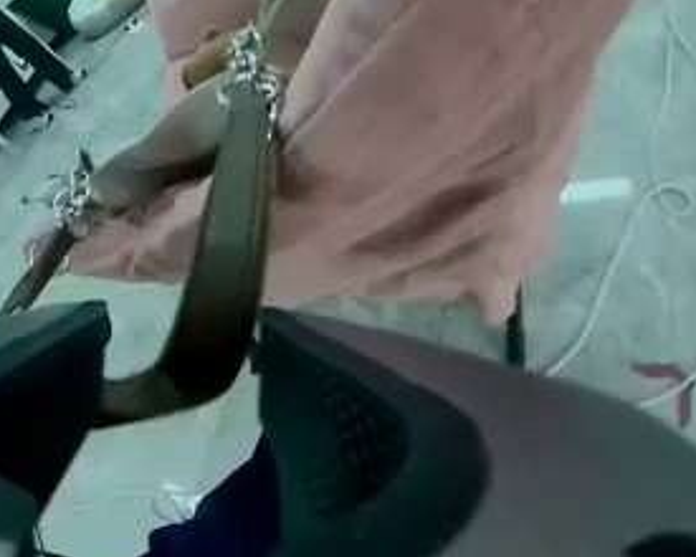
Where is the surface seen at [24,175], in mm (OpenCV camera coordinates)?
(-1805, -461, 1603)

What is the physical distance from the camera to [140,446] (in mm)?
889

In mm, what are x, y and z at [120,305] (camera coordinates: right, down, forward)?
(-654, 121, 1047)

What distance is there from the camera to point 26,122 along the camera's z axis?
1.92 meters

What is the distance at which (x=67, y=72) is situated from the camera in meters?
1.79

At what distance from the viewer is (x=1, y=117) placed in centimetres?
186.5

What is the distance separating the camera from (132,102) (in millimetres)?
1434

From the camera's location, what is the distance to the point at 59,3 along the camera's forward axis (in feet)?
6.31

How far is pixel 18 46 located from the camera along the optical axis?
145.8cm

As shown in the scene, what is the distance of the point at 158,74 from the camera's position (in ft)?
4.72

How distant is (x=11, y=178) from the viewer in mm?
1661
